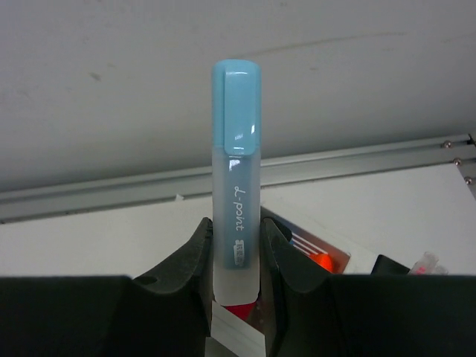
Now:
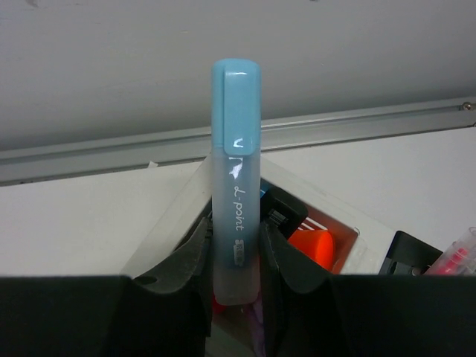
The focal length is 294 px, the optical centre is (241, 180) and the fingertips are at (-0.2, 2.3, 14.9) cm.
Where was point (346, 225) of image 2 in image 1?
[341, 250]
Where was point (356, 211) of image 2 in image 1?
[348, 240]
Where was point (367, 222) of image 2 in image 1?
[357, 248]
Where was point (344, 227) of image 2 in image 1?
[340, 252]
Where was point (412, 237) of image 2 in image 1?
[390, 259]
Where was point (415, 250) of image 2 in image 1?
[392, 268]
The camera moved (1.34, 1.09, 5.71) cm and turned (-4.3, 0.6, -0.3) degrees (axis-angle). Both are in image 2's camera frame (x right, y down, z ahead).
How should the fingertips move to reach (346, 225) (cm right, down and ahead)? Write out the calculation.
Same point in image 1: (341, 250)
Lens distortion: small
Without the rotation = (341, 250) rotated by (4.3, -0.6, 0.3) degrees = (336, 227)
Disparity in x = 336 - 346 = -10 px
Pixels from centre = 336 - 241 = 95 px
Depth = (focal length · move right - pixels from centre · move ahead) / disparity = (294 · 1.34 - 95 · 5.71) / (-10) = (393.96 - 542.45) / (-10) = -148.49 / (-10) = 14.8 cm
Right of the camera = (x - centre x) · depth / focal length = (346 - 241) · 14.8 / 294 = 5.3 cm
Down from the camera = (y - centre y) · depth / focal length = (225 - 180) · 14.8 / 294 = 2.3 cm
From the fingertips = (right, down, depth) - fingertips = (5.3, 2.3, 14.8) - (-0.2, 2.3, 14.9) = (5.5, 0.0, -0.1) cm
Between the fingers? no
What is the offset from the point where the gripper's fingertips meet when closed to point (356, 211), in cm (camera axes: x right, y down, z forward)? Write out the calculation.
Same point in image 1: (348, 240)
Lens distortion: small
Without the rotation = (348, 240) rotated by (4.3, -0.6, 0.3) degrees = (343, 218)
Disparity in x = 343 - 356 = -13 px
Pixels from centre = 343 - 241 = 102 px
Depth = (focal length · move right - pixels from centre · move ahead) / disparity = (294 · 1.34 - 102 · 5.71) / (-13) = (393.96 - 582.42) / (-13) = -188.46 / (-13) = 14.5 cm
Right of the camera = (x - centre x) · depth / focal length = (356 - 241) · 14.5 / 294 = 5.7 cm
Down from the camera = (y - centre y) · depth / focal length = (211 - 180) · 14.5 / 294 = 1.5 cm
From the fingertips = (right, down, depth) - fingertips = (5.7, 1.5, 14.5) - (-0.2, 2.3, 14.9) = (5.9, -0.8, -0.4) cm
Between the fingers? no
